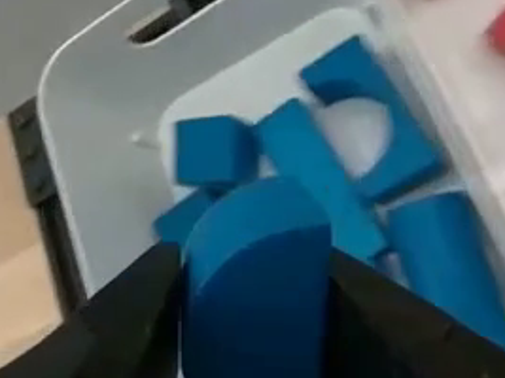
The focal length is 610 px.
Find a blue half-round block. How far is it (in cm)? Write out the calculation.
Position in the image: (258, 254)
Edges: (183, 314), (325, 323)
Apparent size = √((325 - 183)² + (323 - 314)²) = 142 px
Physical size ≈ 2.1 cm
Distance = focal length × physical size / apparent size = 610 × 2.1 / 142 = 9.0 cm
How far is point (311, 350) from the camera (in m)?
0.090
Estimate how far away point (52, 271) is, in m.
0.328
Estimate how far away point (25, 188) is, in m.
0.341
